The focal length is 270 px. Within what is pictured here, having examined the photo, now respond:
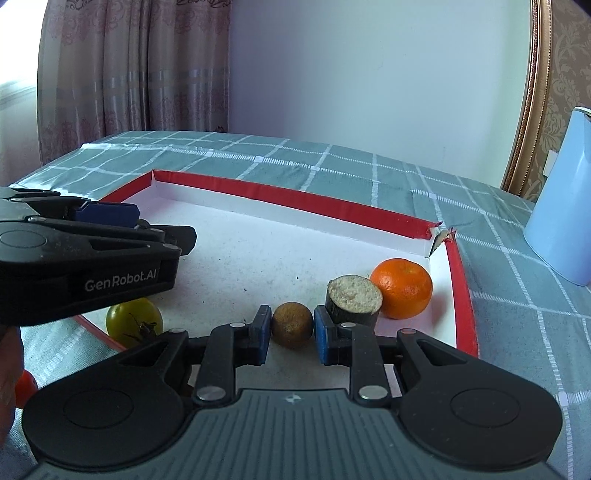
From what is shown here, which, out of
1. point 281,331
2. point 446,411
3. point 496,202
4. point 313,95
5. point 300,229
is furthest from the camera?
point 313,95

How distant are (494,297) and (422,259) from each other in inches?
3.25

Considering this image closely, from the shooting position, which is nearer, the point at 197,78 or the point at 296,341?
the point at 296,341

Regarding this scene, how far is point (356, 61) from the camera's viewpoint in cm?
82.8

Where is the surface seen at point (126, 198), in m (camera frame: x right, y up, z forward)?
(-0.177, 0.051, 0.255)

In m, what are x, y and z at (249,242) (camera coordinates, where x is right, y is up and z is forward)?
(-0.037, 0.003, 0.238)

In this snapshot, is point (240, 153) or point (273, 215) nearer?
point (273, 215)

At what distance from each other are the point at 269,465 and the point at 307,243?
0.686ft

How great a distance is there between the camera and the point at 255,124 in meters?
1.176

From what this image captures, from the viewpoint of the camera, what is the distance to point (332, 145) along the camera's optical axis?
0.533m

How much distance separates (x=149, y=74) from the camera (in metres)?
0.789

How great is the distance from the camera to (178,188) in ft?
0.937

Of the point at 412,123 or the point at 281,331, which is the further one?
the point at 412,123

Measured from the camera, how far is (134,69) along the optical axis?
2.305 ft

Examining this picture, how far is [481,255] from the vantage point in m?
0.254

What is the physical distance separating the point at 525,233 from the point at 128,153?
703 millimetres

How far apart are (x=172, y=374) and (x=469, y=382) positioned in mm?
79

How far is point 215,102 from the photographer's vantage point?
3.807 feet

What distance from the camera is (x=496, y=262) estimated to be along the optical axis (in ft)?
0.812

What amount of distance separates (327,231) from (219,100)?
119.9cm

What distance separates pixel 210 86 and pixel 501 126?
1212mm

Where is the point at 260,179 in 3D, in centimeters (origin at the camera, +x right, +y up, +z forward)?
(-4.1, 8.8, 35.9)

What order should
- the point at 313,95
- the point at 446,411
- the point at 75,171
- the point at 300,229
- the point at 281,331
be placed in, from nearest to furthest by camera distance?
the point at 446,411
the point at 281,331
the point at 300,229
the point at 75,171
the point at 313,95
